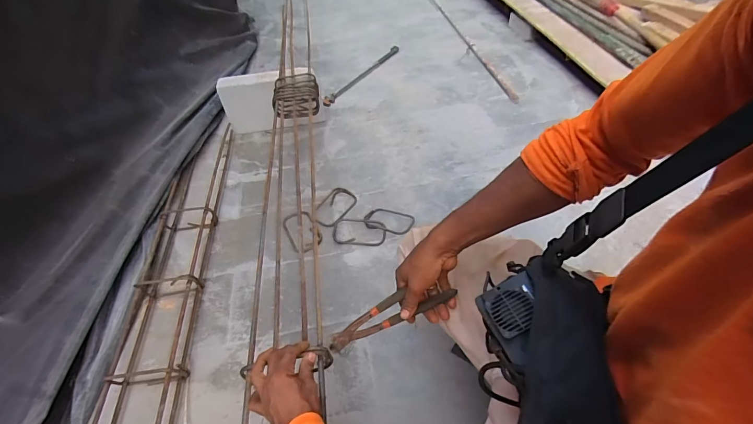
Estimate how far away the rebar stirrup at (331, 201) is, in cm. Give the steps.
Edge pixels: (350, 191), (319, 224)
Actual size ~ 13.7 cm
Size in pixels = sqrt((350 - 319)**2 + (224 - 191)**2) = 45 px
Focal length ~ 360 px
Depth = focal length * actual size / size in pixels = 360 * 13.7 / 45 = 109.6 cm
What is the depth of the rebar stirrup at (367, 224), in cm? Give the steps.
Edge pixels: (330, 225), (388, 229)
Actual size ~ 16.5 cm
Size in pixels = sqrt((388 - 330)**2 + (229 - 225)**2) = 58 px
Depth = focal length * actual size / size in pixels = 360 * 16.5 / 58 = 102.4 cm
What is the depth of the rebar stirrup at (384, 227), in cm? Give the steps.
Edge pixels: (365, 215), (412, 226)
Actual size ~ 14.1 cm
Size in pixels = sqrt((412 - 365)**2 + (226 - 215)**2) = 48 px
Depth = focal length * actual size / size in pixels = 360 * 14.1 / 48 = 105.8 cm
